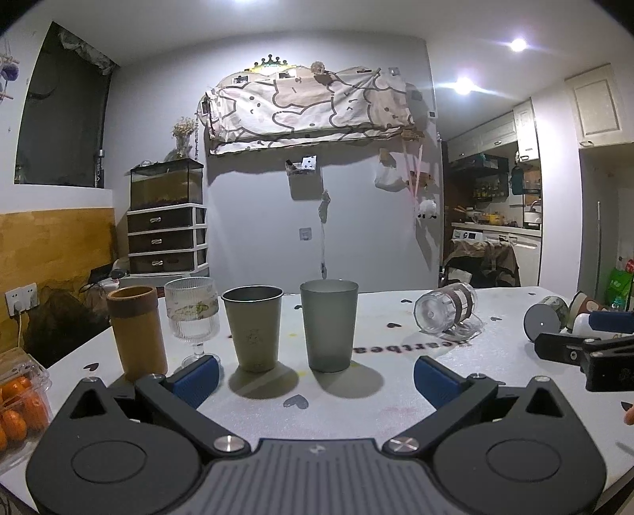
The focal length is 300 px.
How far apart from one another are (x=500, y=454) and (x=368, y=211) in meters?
1.345

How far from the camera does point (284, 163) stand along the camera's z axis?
4.132 feet

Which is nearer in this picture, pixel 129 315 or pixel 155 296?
pixel 129 315

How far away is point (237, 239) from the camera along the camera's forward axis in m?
1.342

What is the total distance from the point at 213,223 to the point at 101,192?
659mm

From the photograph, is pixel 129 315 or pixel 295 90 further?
pixel 295 90

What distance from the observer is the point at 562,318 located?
14.71 inches

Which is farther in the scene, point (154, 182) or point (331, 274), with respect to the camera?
point (331, 274)

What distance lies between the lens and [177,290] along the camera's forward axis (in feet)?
1.129

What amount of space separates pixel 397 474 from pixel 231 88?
5.059 feet

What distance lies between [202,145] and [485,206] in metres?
3.211

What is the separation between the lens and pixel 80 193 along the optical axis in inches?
39.41

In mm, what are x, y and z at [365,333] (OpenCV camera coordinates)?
(86, 78, 515)

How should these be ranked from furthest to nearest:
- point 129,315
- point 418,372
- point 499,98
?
point 499,98, point 129,315, point 418,372

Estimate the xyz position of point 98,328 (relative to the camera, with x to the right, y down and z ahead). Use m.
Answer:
(-0.810, 0.144, 0.875)

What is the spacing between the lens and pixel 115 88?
1105 mm

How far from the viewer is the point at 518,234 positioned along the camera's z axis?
6.544 ft

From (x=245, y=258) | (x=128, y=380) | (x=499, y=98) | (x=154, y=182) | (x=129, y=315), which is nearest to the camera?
(x=129, y=315)

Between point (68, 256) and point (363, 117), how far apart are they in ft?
4.773

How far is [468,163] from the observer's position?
2.727 meters

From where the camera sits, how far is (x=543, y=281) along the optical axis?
5.559 ft

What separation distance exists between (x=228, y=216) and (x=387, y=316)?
0.992 m

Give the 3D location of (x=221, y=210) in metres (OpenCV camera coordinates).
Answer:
(-0.446, -0.371, 1.306)
